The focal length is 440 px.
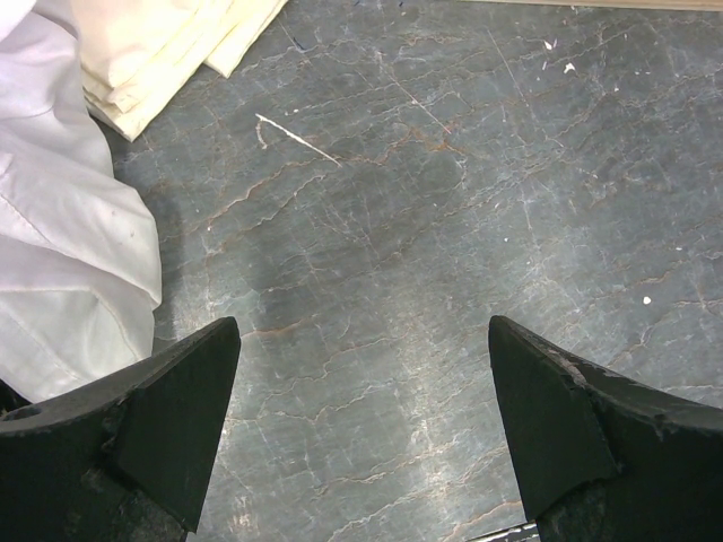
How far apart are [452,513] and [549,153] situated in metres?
0.287

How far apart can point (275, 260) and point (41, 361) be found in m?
0.150

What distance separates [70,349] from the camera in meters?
0.267

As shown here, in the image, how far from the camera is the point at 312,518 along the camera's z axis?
0.304 meters

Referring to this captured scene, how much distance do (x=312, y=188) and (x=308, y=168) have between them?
1.4cm

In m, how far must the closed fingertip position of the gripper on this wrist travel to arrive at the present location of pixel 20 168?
0.169

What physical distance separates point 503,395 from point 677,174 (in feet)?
1.152

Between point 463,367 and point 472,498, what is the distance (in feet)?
0.322

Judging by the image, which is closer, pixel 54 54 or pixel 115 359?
pixel 54 54

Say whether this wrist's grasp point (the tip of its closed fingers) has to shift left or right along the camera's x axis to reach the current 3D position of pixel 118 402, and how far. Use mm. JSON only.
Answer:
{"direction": "left", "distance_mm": 44}

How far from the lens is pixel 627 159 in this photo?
1.199 ft

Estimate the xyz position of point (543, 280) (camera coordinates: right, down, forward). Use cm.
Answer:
(13.8, 0.8, 34.6)

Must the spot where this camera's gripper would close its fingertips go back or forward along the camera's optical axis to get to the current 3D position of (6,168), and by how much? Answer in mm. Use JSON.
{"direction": "forward", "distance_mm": 37}

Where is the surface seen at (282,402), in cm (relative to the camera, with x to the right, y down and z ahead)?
(-5.9, 9.1, 30.4)

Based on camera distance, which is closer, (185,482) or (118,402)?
(118,402)

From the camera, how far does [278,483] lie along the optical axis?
30.1cm

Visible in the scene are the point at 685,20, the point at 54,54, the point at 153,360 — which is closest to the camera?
the point at 153,360

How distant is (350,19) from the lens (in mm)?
325

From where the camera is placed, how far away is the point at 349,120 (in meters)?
0.321

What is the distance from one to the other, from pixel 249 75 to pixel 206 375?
25.6cm

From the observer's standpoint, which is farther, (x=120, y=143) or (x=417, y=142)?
(x=417, y=142)

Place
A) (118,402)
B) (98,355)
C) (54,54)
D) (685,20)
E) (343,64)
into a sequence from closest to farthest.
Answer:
(118,402) → (54,54) → (98,355) → (343,64) → (685,20)

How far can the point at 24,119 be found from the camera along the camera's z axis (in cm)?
21.1

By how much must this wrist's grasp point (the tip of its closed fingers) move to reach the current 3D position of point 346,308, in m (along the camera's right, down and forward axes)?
(-0.013, 0.008, 0.166)

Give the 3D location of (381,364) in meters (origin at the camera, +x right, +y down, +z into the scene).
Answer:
(0.009, 0.068, 0.318)

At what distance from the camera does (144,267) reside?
24.4 cm

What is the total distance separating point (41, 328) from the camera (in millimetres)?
247
